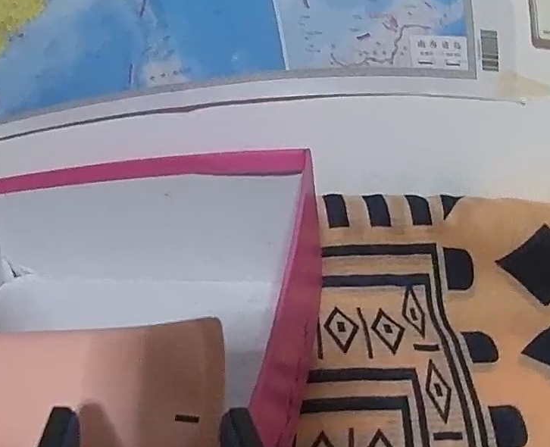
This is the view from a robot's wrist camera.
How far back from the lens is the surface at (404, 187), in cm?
roughly 33.7 centimetres
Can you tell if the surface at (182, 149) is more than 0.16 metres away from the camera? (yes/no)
yes
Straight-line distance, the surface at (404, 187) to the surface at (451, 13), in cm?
roughly 13.1 centimetres
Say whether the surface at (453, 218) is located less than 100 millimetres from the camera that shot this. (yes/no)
no
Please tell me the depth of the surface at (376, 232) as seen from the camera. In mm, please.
roughly 316 millimetres
